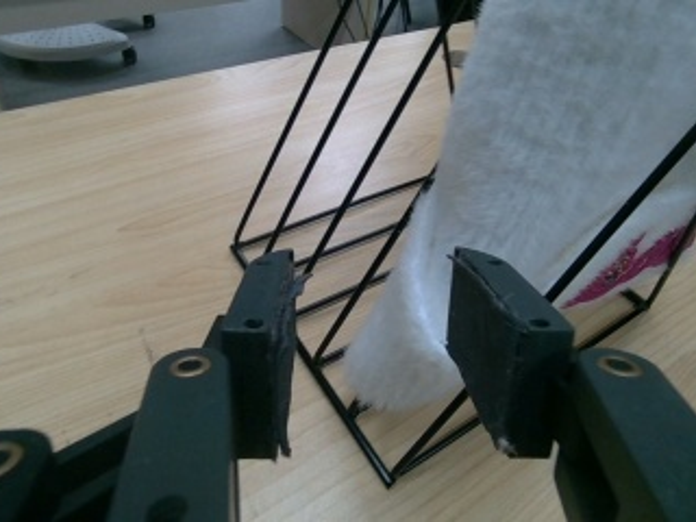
Depth estimate for pixel (x=303, y=264), please. Use inches. Just the number. Answer: 11.1
Estimate depth: pixel (x=655, y=70). Use inches. Just the number. Answer: 5.3
From the viewpoint of this shot, is pixel (x=46, y=307) under 6 inches away? True or false? Answer: false
